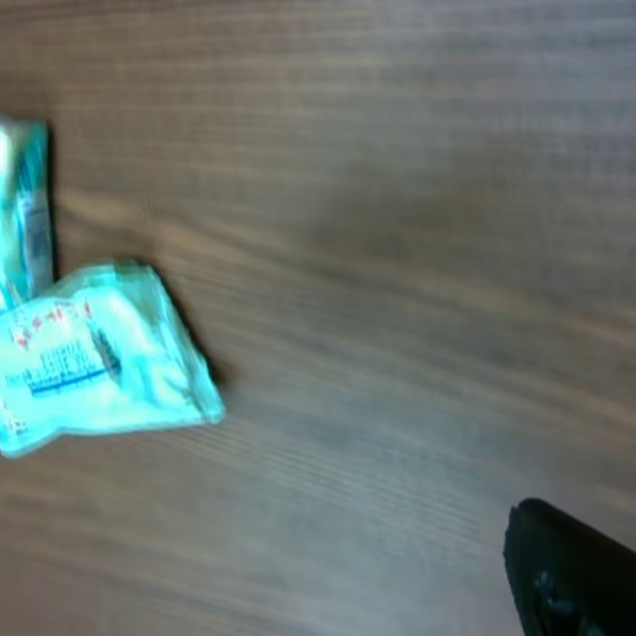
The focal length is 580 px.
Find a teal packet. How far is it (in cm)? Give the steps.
Position in the image: (80, 364)
Opposite edges: (52, 287), (96, 434)
Span in the image = sqrt((96 - 52)^2 + (434 - 287)^2) = 153 px
Actual span: about 6.7 cm
Distance = focal length * actual span / span in the image = 580 * 6.7 / 153 = 25.4 cm
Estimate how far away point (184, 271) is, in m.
0.235
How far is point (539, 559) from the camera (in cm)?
8.4
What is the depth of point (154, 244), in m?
0.235
